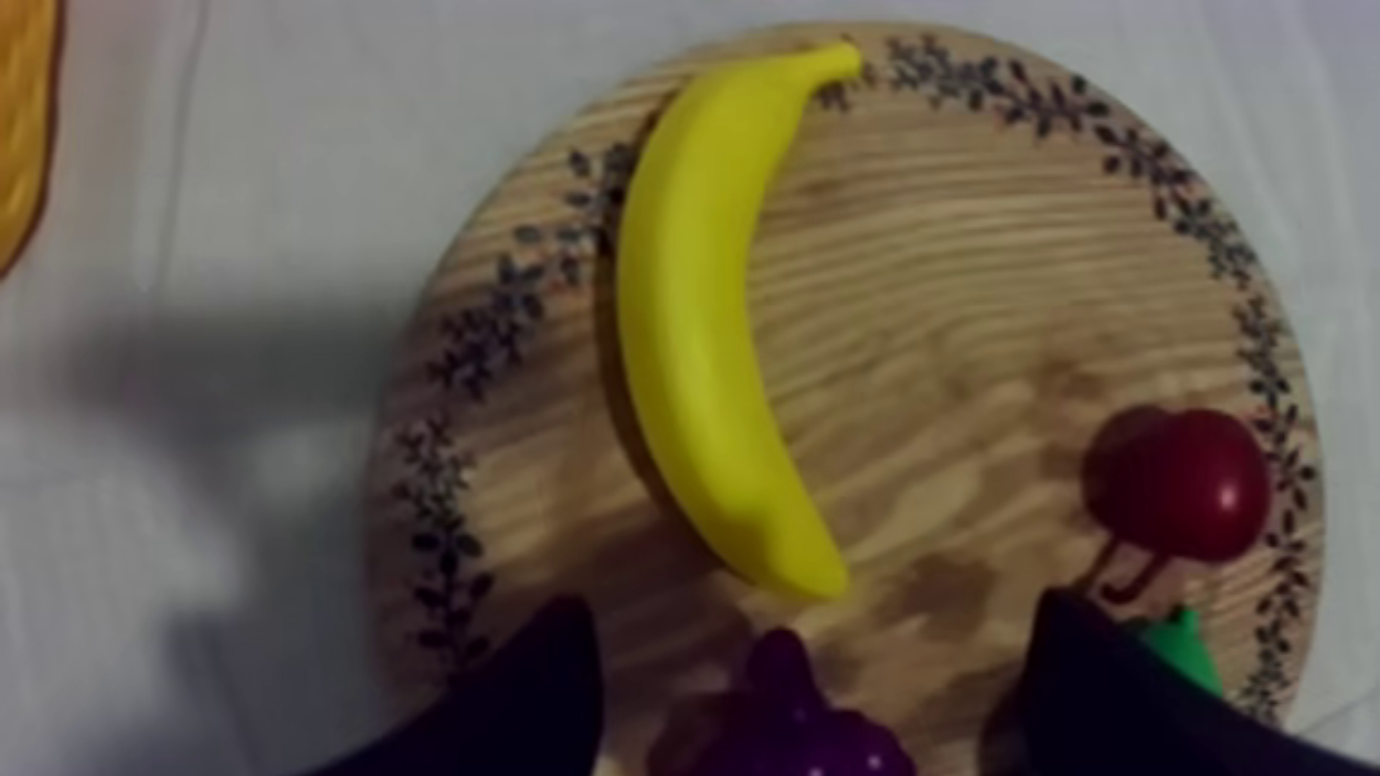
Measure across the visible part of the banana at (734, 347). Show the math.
True span ~ 13.4 cm
Edge pixels: (728, 564), (742, 63)
Span in the image = sqrt((742 - 728)**2 + (564 - 63)**2) = 501 px
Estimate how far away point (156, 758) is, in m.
0.214
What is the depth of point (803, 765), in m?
0.225
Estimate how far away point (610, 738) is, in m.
0.251
